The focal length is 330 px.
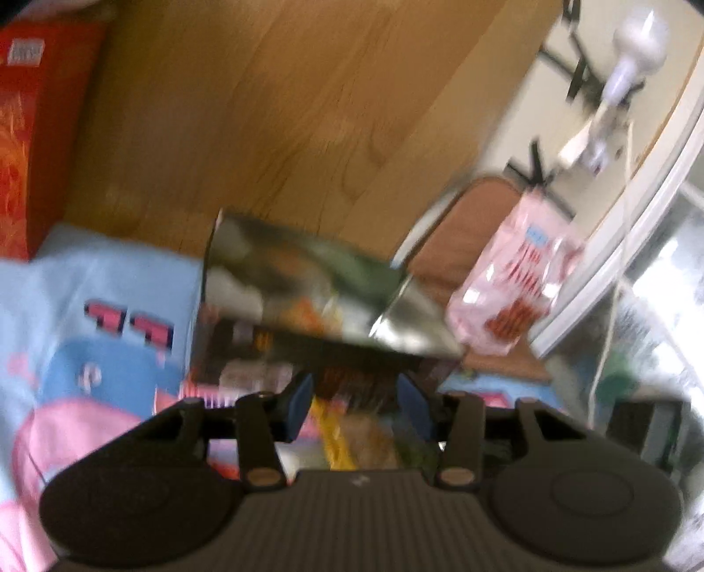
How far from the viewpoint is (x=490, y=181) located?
15.10 inches

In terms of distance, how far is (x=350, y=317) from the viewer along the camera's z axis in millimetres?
216

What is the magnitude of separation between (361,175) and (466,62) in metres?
0.173

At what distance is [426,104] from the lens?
28.4 centimetres

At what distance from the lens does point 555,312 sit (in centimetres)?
63.1

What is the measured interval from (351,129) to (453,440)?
30.2cm

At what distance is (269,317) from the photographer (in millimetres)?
172

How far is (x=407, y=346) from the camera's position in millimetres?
219

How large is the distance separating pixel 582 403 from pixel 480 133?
594 millimetres

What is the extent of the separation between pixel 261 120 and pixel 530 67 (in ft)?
1.044

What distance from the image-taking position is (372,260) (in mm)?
307

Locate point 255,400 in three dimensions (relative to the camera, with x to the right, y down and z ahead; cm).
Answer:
(-3.2, 3.0, 9.3)

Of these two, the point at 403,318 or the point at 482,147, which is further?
the point at 482,147

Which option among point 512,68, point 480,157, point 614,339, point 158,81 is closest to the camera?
point 158,81

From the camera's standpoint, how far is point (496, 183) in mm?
386

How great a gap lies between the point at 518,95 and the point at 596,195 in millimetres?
302

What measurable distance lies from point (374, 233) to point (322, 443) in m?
0.281

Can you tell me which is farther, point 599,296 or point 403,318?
point 599,296

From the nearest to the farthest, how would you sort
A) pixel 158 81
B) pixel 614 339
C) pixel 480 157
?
1. pixel 158 81
2. pixel 480 157
3. pixel 614 339

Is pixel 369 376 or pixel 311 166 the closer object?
pixel 369 376

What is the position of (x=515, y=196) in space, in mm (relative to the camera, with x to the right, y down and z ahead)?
(215, -147, 399)

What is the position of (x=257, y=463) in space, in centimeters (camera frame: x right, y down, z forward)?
(-2.3, 3.5, 6.3)

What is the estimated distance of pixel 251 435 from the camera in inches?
2.88
